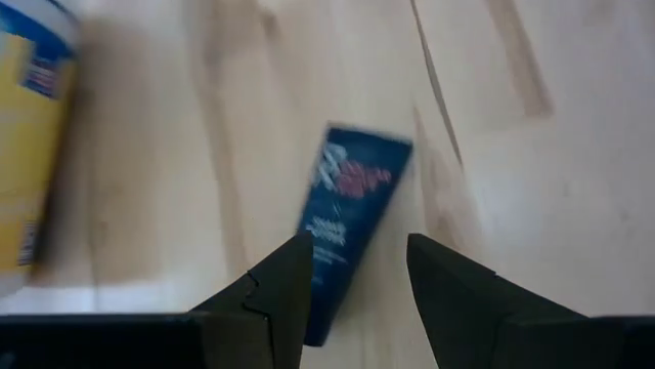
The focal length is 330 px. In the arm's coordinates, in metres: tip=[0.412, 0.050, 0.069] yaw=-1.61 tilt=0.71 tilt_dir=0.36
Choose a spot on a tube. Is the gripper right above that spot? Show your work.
Tube: pixel (349, 223)
Going straight down, the gripper lands at: (387, 258)
Error right in the image ~ -0.013 m
Error up in the image ~ 0.014 m
Image right, in the arm's axes = (cos(yaw), sin(yaw)) = (cos(-1.61), sin(-1.61)) = (-0.039, -0.999)
Image up, in the arm's axes = (-sin(yaw), cos(yaw)) = (0.999, -0.039)
Move = error right * image right + error up * image up = -0.013 * (-0.039, -0.999) + 0.014 * (0.999, -0.039) = (0.014, 0.012) m
Goal = tip + move = (0.412, 0.050) + (0.014, 0.012) = (0.426, 0.062) m
Length of the move = sqrt(0.014**2 + 0.012**2) = 0.018 m
Lined up (within 0.02 m)? 0.018 < 0.02, so yes
